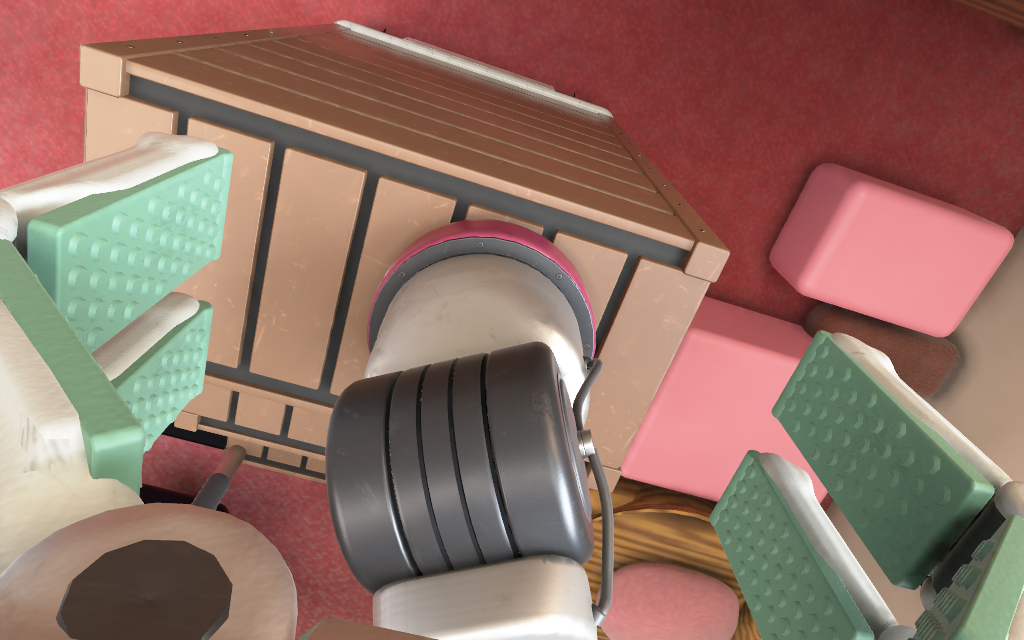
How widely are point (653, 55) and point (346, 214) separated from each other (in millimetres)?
946

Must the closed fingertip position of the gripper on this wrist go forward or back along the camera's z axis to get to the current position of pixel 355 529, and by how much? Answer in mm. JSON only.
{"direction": "forward", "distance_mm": 184}

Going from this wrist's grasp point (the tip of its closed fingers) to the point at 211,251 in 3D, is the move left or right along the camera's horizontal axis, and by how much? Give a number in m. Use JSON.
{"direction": "left", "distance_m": 0.051}

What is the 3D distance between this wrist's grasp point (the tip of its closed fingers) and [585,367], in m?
0.303

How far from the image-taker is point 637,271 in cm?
52.2

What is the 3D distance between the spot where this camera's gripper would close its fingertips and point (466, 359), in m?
0.229

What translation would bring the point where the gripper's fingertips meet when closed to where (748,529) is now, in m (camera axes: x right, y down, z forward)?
(0.049, 0.034, 0.001)

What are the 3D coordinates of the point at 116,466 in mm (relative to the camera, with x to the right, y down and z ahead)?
(-29, 11, 48)

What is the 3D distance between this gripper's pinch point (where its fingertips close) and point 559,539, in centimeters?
20.8

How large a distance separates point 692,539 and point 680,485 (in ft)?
0.422

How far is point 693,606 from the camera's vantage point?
1.356 m

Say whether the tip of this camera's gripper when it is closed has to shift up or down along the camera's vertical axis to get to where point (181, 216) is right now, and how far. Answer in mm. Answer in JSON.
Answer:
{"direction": "up", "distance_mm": 23}

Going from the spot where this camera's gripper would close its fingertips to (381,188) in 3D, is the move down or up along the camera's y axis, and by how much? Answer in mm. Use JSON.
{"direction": "up", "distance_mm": 108}

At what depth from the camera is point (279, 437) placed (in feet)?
2.911

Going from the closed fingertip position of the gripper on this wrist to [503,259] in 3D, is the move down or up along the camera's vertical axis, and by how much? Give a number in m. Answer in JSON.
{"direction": "up", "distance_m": 0.051}

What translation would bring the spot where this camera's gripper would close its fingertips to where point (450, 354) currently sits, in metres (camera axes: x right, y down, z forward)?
(-0.038, 0.014, 0.283)

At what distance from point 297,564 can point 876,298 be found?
161.6 centimetres

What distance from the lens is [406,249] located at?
1.629 ft

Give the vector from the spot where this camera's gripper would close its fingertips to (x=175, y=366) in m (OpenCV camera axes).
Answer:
(-0.058, 0.000, -0.015)

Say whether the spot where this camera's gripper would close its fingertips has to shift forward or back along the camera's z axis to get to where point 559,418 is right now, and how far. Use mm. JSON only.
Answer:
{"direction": "forward", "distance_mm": 185}
